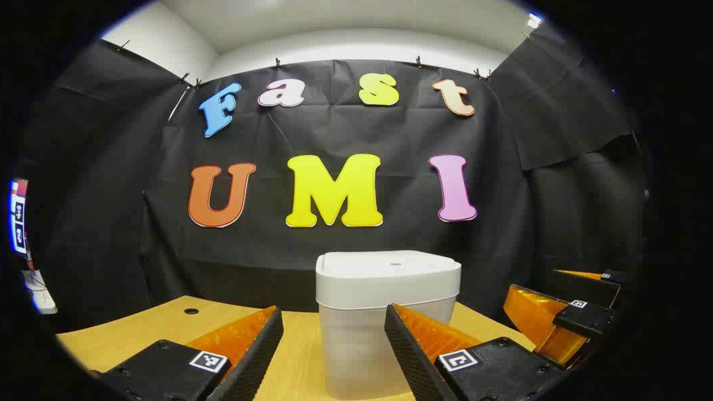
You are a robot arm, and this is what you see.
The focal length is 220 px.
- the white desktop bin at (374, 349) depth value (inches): 8
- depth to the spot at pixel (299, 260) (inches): 26
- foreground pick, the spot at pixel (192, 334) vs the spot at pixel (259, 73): spot at pixel (192, 334)
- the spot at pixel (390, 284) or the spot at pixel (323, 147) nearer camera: spot at pixel (390, 284)
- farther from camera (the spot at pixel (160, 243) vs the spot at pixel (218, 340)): spot at pixel (160, 243)
